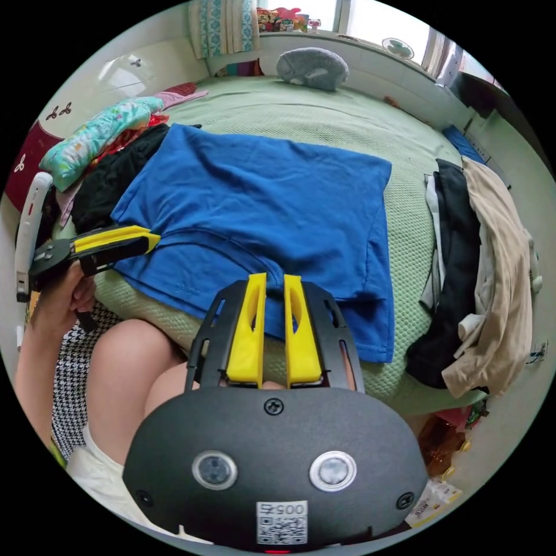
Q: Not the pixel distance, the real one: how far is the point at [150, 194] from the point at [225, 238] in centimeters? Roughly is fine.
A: roughly 20 centimeters
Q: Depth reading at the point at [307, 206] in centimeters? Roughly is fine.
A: roughly 20 centimeters
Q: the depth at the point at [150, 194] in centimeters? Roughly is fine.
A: roughly 22 centimeters
